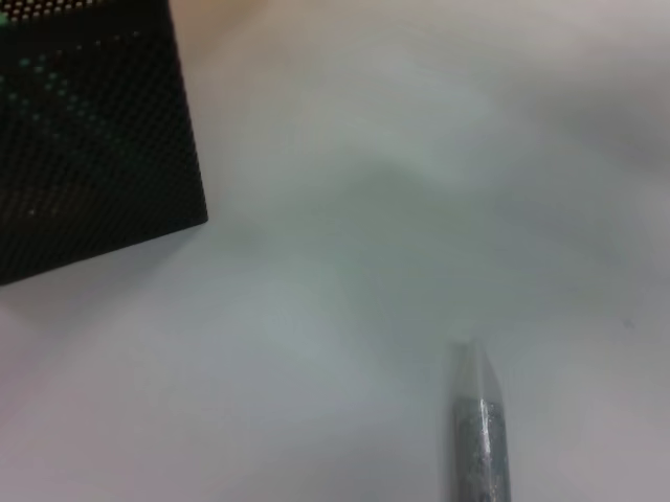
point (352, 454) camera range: 187 mm
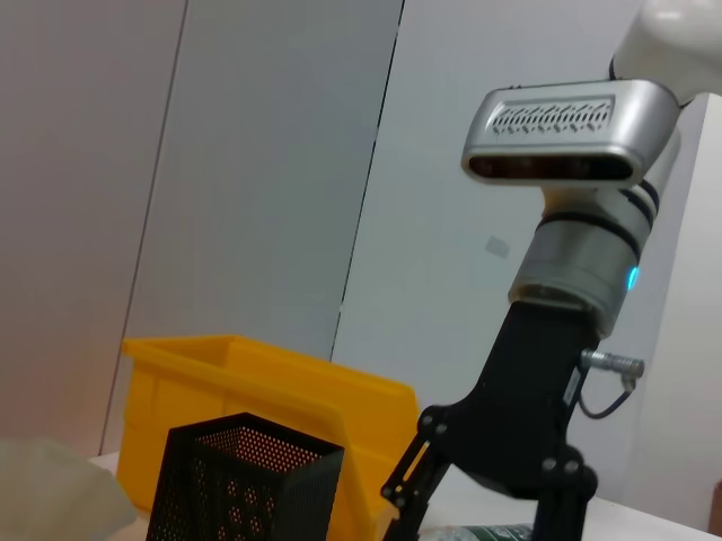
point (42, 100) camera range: 482 mm
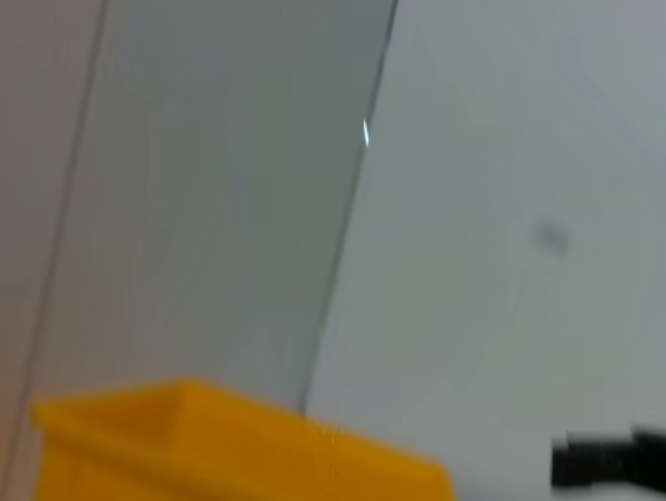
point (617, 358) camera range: 874 mm
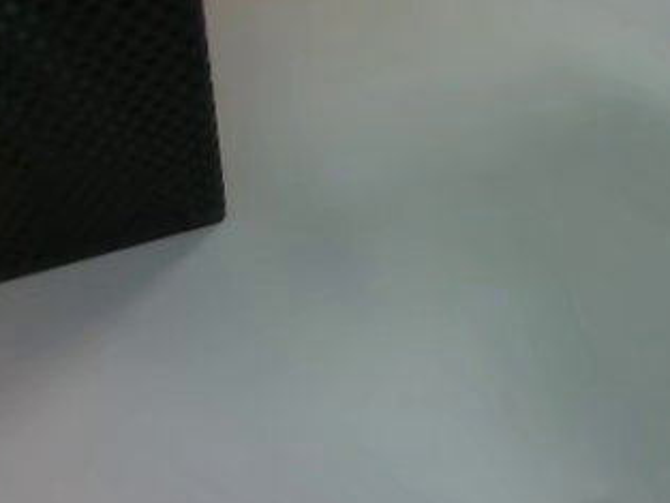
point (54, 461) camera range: 197 mm
